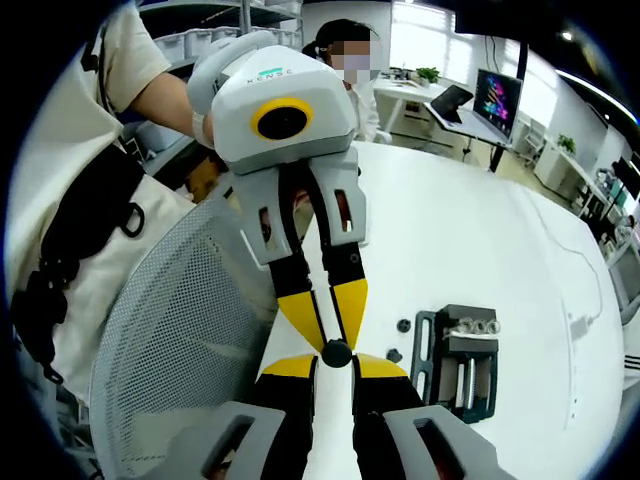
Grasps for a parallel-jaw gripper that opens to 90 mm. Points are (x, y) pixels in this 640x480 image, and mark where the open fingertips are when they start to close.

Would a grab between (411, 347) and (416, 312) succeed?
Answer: No

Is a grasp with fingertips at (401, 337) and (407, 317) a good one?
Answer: Yes

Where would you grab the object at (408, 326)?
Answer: [[401, 339], [405, 314]]

